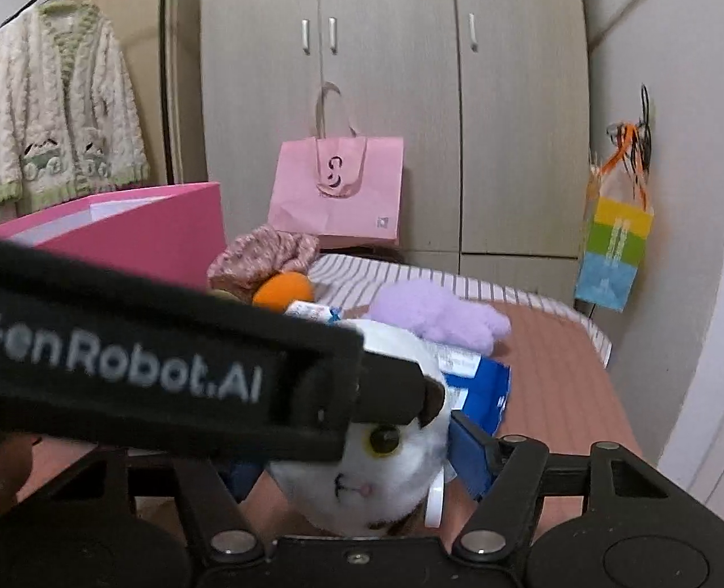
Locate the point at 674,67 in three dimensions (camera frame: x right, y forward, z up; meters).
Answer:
(0.512, 0.481, 0.387)

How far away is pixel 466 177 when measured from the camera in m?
1.030

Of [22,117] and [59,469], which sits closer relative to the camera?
[59,469]

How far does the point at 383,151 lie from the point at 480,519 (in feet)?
3.174

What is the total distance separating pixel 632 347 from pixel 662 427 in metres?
0.203

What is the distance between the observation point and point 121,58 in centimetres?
102.8

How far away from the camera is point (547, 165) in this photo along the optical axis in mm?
985

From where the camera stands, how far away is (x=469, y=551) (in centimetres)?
5.2

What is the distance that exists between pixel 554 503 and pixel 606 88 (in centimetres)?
106.8

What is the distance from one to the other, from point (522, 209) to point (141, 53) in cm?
127.9

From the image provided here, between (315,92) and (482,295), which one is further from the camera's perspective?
(315,92)

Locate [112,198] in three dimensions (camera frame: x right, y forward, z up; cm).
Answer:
(-29.3, 43.2, 11.9)

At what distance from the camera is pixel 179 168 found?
1.249 m

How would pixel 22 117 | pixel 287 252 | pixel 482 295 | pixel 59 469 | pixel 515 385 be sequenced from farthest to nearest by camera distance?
pixel 22 117
pixel 482 295
pixel 287 252
pixel 515 385
pixel 59 469

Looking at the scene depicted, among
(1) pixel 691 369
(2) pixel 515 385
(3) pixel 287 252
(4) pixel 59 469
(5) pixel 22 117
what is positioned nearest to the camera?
(4) pixel 59 469

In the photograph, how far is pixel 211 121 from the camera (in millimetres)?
1069

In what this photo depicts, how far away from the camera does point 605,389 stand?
0.253m

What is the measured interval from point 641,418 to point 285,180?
924 millimetres

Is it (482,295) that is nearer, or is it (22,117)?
(482,295)

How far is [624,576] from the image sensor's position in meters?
0.040

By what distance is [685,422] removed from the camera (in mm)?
474

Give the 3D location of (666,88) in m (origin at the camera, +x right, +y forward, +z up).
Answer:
(0.520, 0.525, 0.366)

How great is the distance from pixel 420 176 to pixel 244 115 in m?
0.498
